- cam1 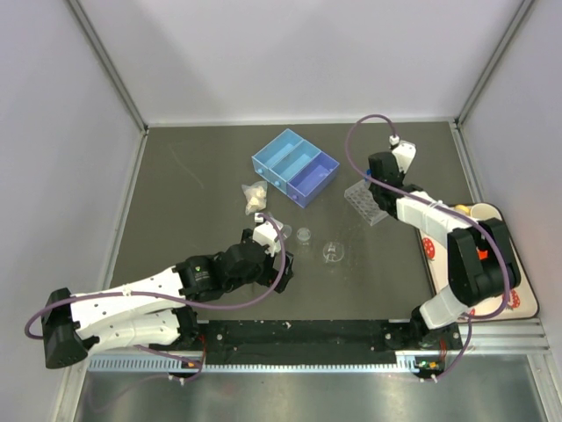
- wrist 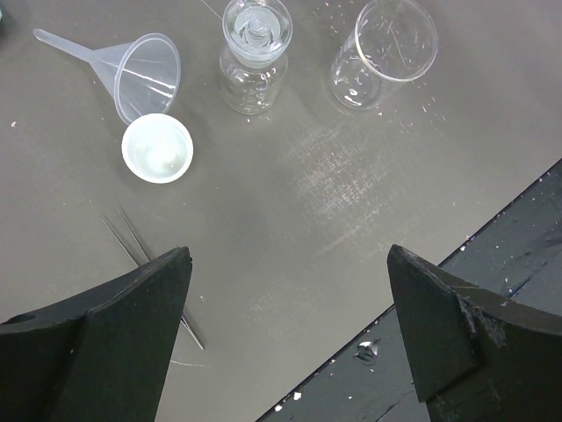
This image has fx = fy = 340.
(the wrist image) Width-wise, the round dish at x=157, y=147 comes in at 4 centimeters.
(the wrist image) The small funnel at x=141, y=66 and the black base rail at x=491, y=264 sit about 32 centimeters from each other.
